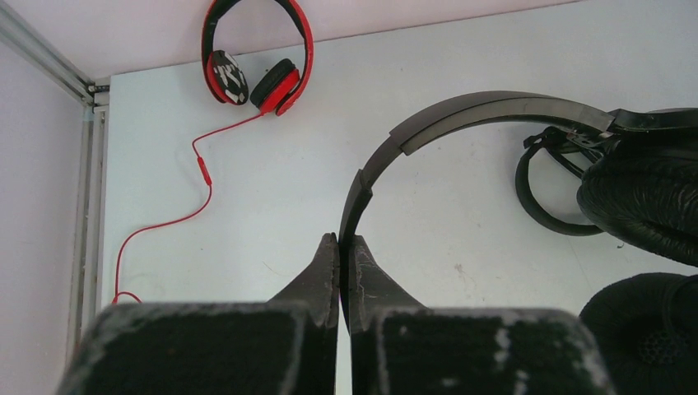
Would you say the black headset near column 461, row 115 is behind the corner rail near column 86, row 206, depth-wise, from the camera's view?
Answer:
No
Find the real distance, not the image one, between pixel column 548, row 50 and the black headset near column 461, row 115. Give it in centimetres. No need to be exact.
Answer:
65cm
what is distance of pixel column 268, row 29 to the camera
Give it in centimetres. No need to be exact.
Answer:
59cm
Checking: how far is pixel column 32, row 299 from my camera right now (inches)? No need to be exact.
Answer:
18in
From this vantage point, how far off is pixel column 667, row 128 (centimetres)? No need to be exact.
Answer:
11cm
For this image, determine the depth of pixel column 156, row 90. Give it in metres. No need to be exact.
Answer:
0.60m
